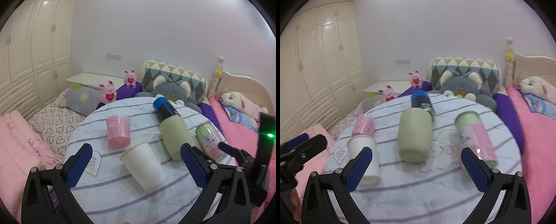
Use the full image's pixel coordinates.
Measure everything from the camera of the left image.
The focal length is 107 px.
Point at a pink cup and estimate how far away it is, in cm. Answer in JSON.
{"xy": [118, 131], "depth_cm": 24.3}
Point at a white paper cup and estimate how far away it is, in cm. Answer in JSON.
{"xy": [143, 165], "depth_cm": 17.3}
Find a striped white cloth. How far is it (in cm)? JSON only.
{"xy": [120, 197], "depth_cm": 15.8}
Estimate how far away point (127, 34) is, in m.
1.034
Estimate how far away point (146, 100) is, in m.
0.481
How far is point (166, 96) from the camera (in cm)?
90.0
